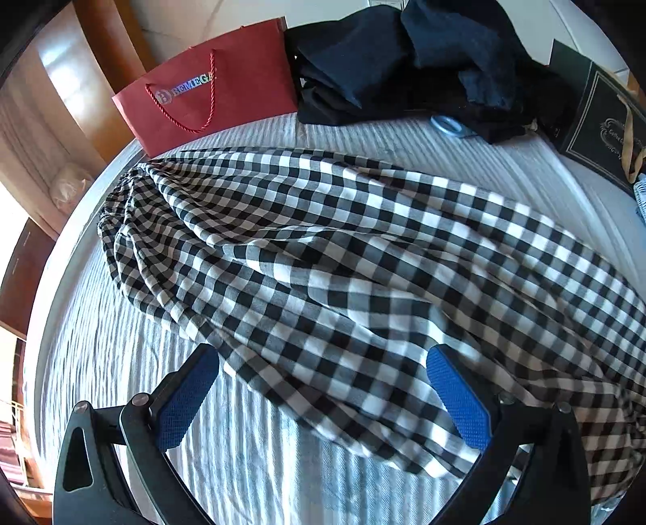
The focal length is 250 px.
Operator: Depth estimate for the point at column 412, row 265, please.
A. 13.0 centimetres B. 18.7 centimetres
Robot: A
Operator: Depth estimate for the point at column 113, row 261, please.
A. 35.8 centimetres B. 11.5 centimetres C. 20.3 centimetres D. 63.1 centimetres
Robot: C
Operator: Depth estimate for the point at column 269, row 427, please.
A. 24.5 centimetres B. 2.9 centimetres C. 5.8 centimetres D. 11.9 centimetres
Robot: D
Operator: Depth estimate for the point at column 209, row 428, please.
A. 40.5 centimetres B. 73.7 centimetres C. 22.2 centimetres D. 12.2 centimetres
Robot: D
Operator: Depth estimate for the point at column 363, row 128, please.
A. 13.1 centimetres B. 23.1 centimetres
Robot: B
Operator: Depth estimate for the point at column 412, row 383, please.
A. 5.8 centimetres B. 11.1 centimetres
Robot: B
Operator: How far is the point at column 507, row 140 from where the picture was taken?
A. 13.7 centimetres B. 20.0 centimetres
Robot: B
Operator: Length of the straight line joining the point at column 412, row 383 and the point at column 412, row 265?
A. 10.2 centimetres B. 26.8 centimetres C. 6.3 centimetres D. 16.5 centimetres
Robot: C
